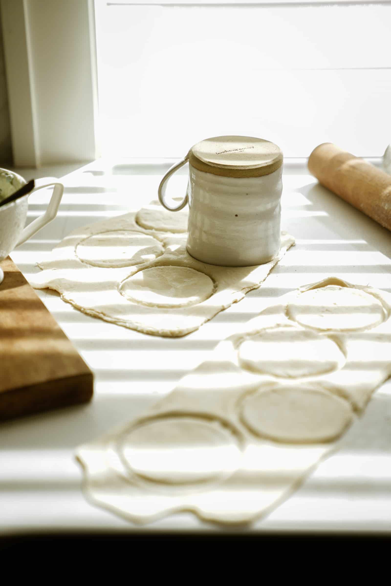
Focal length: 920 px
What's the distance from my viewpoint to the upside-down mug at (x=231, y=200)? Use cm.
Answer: Roughly 81.8 cm.
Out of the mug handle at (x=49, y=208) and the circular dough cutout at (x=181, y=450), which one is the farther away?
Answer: The mug handle.
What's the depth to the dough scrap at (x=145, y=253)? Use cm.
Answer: Roughly 87.9 cm.
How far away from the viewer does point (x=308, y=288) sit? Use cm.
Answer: Roughly 81.6 cm.
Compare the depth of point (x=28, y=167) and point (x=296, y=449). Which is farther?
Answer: Point (x=28, y=167).
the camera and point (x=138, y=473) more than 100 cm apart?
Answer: No.
